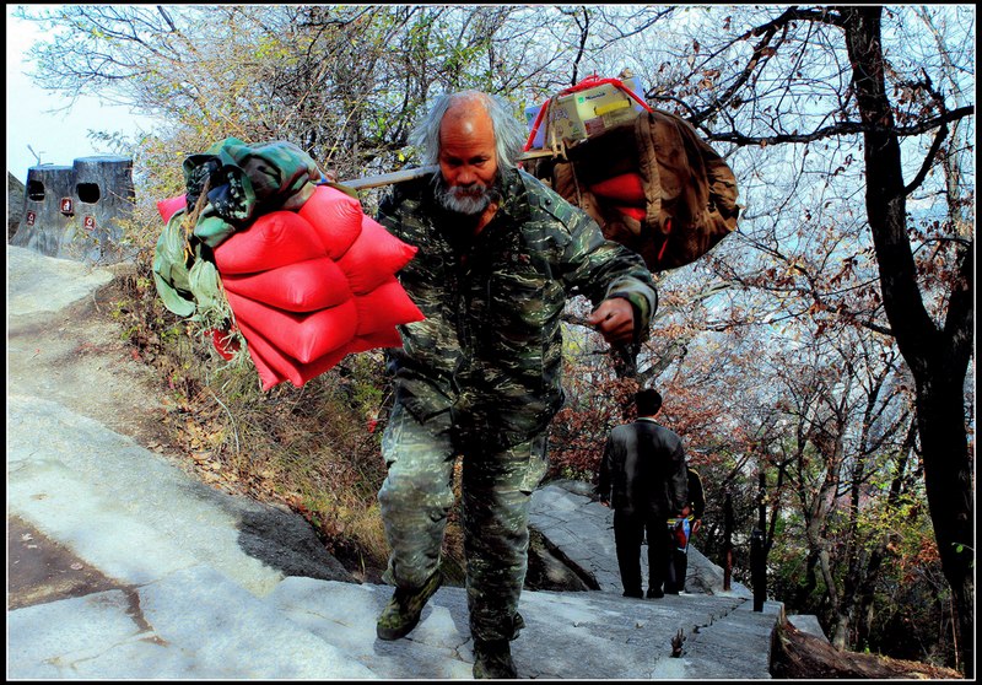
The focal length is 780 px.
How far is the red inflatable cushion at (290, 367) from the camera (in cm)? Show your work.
Opposite edges: (239, 327), (346, 355)
Real size ≈ 36.2 cm
Apparent size = sqrt((346 - 239)^2 + (355 - 327)^2) = 111 px
Depth = focal length * real size / apparent size = 780 * 36.2 / 111 = 254.4 cm
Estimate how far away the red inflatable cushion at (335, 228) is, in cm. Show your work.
Opposite edges: (306, 201), (356, 239)
Real size ≈ 20.6 cm
Apparent size = sqrt((356 - 306)^2 + (239 - 201)^2) = 63 px
Depth = focal length * real size / apparent size = 780 * 20.6 / 63 = 255.0 cm
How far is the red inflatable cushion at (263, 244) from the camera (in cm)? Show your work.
Opposite edges: (213, 258), (314, 231)
Real size ≈ 32.7 cm
Apparent size = sqrt((314 - 213)^2 + (258 - 231)^2) = 105 px
Depth = focal length * real size / apparent size = 780 * 32.7 / 105 = 242.9 cm
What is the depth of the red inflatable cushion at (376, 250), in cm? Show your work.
Opposite edges: (390, 233), (352, 292)
Real size ≈ 23.8 cm
Apparent size = sqrt((390 - 352)^2 + (292 - 233)^2) = 70 px
Depth = focal length * real size / apparent size = 780 * 23.8 / 70 = 265.2 cm
